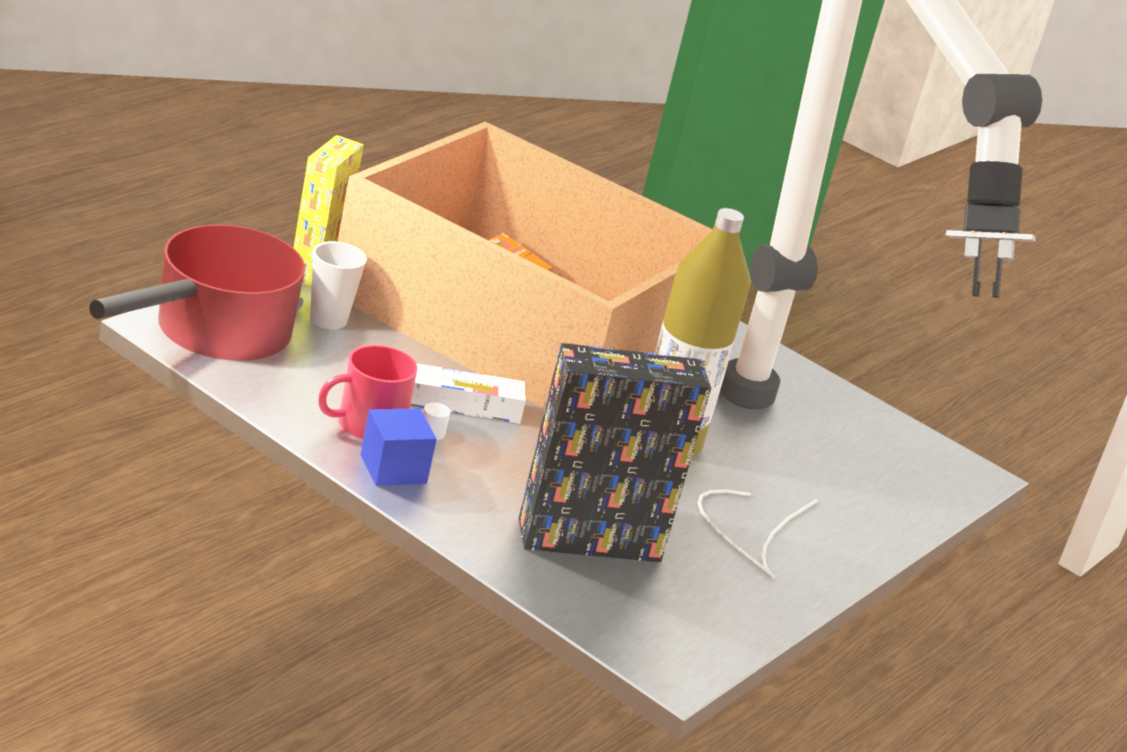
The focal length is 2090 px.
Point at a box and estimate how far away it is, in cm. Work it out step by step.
Location: (325, 196)
Opposite edges: (304, 262), (341, 138)
Size in the image = √((341 − 304)² + (262 − 138)²) = 129 px
Physical size ≈ 16.6 cm
Depth = focal length × physical size ÷ size in the image = 2090 × 16.6 ÷ 129 = 268.9 cm
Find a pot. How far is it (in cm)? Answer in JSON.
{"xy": [217, 310], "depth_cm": 247.1}
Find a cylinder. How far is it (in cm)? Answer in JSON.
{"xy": [437, 418], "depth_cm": 243.7}
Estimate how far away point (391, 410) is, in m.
2.370
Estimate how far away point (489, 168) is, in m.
2.854
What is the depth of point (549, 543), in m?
2.300
